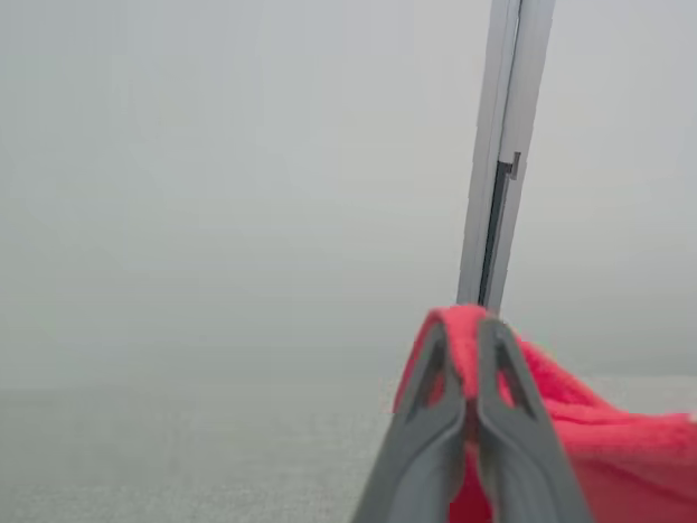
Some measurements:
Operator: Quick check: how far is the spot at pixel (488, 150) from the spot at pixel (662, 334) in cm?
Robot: It's about 39.4 cm.
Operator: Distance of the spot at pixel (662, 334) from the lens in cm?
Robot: It's about 74.0 cm away.
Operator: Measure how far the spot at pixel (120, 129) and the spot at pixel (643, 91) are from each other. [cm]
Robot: Best guess: 60.0 cm.
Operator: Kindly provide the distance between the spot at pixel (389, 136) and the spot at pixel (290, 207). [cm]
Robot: 14.8 cm
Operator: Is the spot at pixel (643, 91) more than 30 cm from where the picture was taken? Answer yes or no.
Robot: Yes.
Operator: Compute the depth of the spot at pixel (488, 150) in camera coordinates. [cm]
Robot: Its depth is about 65.8 cm.
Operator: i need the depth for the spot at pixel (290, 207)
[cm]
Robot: 70.0 cm.
